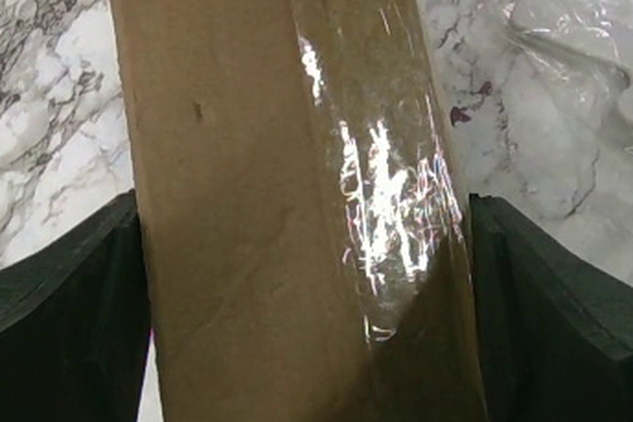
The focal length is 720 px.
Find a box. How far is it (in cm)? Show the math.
Pixel: (300, 211)
Endpoints: (133, 156), (442, 111)
Size in pixels = sqrt((442 - 133)^2 + (156 - 111)^2) = 312 px
Real size: about 6.0 cm
Distance from the camera = focal length * real size / size in pixels = 720 * 6.0 / 312 = 13.8 cm
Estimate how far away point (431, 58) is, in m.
0.15
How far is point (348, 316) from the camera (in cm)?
12.9
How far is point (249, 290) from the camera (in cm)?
12.9
